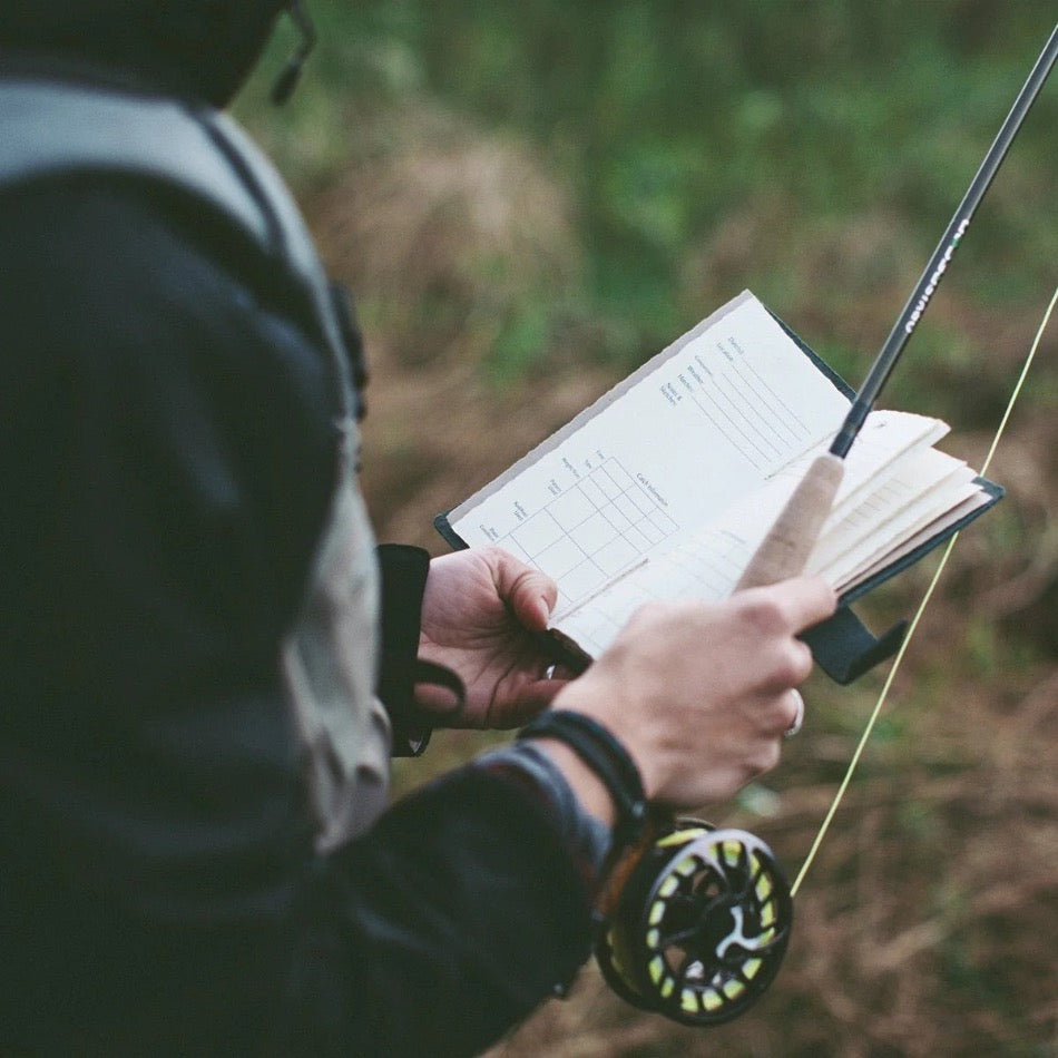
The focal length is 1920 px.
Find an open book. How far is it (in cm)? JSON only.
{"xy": [713, 479], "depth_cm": 89.4}
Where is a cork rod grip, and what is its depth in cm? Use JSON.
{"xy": [796, 526], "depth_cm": 78.6}
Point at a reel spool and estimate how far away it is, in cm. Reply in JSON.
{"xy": [695, 923], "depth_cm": 77.9}
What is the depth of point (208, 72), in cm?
66.3
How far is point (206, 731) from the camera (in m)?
0.619
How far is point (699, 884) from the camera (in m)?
0.782
